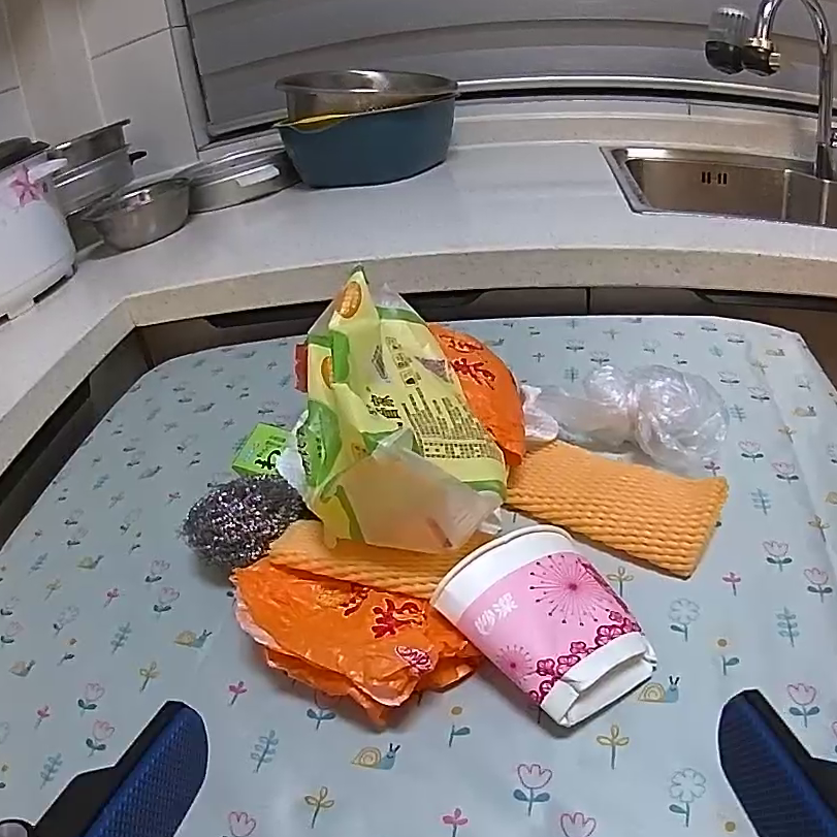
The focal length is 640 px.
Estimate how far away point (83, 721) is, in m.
0.304
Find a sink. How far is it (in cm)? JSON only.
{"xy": [796, 191], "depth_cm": 85.6}
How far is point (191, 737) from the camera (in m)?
0.103
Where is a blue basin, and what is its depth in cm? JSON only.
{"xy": [367, 134], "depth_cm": 75.2}
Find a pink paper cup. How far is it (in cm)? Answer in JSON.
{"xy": [543, 626], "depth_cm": 27.9}
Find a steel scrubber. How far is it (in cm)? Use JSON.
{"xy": [240, 521], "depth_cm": 34.9}
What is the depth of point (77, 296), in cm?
66.7
